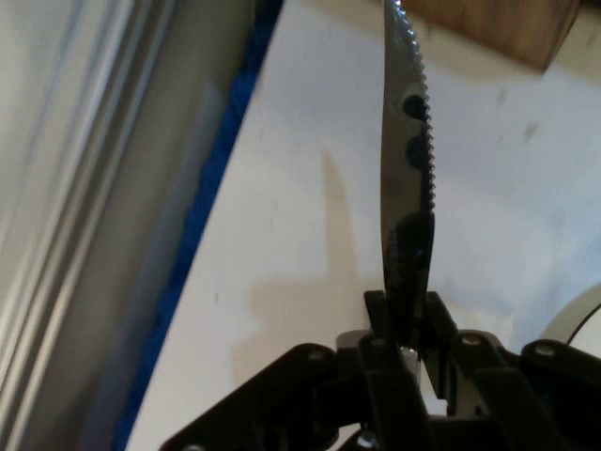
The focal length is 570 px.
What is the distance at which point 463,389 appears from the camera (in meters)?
0.12

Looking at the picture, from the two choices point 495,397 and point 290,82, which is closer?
point 495,397

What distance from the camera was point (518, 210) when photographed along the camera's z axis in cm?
33.9

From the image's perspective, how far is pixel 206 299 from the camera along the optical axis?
0.39 m

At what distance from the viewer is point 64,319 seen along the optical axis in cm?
46.9

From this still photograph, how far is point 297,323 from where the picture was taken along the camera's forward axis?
0.37m

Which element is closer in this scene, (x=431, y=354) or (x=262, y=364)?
(x=431, y=354)

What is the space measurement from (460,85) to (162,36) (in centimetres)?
23.5

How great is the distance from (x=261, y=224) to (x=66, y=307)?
0.19m

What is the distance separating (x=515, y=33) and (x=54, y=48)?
333 millimetres

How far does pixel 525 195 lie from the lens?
33.9cm

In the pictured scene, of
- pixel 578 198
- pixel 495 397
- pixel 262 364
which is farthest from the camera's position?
pixel 262 364

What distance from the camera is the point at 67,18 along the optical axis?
43.8cm

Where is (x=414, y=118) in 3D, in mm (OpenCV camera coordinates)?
(28, -26, 142)

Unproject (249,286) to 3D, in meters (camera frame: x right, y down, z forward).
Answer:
(-0.035, 0.041, 0.380)

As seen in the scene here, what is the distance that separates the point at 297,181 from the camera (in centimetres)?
37.8

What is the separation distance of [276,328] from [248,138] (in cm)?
13.0
